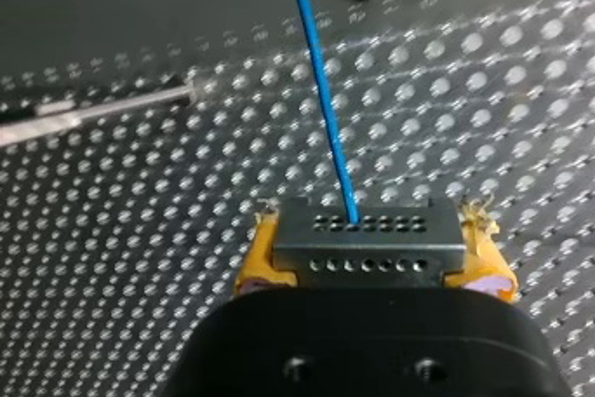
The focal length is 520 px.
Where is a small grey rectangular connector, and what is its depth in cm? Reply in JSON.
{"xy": [401, 249], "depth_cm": 11.6}
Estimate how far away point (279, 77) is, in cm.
31.2
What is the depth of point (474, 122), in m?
0.291
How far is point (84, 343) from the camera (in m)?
0.448
